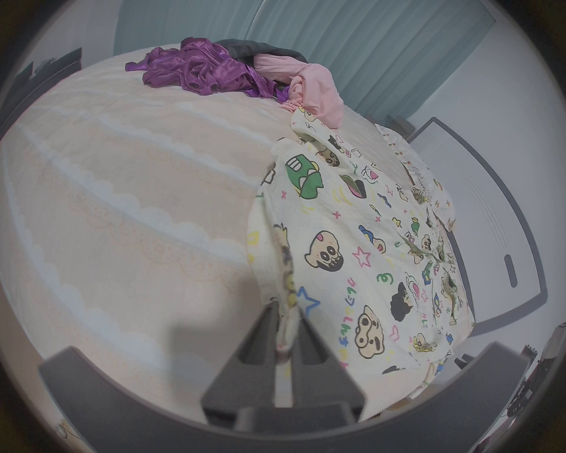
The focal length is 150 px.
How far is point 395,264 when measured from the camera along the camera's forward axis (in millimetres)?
173

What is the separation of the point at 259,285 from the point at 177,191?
95 mm

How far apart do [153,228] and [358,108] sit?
1.765 m

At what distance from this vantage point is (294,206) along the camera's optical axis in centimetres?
14.2

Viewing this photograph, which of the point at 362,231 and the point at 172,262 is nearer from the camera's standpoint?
the point at 172,262

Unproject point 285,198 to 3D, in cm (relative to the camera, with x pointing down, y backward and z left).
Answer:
(-2.3, -12.7, -0.3)

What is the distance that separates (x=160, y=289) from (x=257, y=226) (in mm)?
77

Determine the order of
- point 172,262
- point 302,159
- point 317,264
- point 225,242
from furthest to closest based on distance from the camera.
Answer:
point 302,159, point 317,264, point 225,242, point 172,262

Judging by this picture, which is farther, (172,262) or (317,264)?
(317,264)

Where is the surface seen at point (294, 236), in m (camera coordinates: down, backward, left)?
(0.009, -0.128, -0.011)

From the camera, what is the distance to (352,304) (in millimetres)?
119

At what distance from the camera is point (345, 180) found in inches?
7.10

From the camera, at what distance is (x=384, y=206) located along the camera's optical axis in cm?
24.2

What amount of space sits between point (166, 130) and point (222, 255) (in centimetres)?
15.7

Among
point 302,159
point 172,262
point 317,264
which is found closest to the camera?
point 172,262

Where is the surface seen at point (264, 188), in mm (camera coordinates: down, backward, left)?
(-31, -123, 14)

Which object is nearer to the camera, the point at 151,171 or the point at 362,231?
the point at 151,171

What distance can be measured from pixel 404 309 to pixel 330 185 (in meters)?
0.182

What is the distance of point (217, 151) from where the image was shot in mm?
144

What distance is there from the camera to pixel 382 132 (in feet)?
2.573

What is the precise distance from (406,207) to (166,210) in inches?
15.92

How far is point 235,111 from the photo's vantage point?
19.2cm

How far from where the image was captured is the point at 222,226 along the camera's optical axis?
0.109 metres
